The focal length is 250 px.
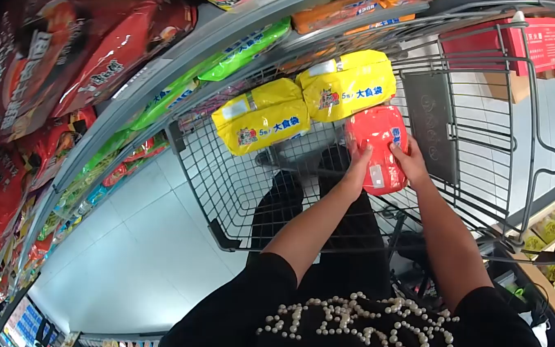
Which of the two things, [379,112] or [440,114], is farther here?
[379,112]

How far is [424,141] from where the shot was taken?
54.2 centimetres

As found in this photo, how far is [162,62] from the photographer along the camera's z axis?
0.956 feet

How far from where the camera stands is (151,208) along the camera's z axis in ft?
5.18

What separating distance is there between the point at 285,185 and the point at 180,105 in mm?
421

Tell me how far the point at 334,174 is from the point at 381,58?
412 mm

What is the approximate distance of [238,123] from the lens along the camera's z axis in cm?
59.3

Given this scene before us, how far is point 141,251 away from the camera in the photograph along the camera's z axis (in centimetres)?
180.8

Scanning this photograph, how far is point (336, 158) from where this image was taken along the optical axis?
78.8cm

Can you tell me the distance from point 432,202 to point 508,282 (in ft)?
4.43

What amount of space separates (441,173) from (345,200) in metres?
0.26

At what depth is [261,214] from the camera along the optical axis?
2.568ft

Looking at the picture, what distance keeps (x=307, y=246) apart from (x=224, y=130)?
334 millimetres

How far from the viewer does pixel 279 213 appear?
0.76 meters

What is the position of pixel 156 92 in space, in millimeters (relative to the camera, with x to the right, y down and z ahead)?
(-195, -128, 351)

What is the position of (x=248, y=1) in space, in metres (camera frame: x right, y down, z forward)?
(-0.042, -0.191, 0.232)

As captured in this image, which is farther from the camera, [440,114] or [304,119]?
[304,119]

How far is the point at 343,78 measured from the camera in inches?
21.67

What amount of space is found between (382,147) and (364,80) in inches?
7.01

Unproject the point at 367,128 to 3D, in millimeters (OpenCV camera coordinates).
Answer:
(218, -114, 587)
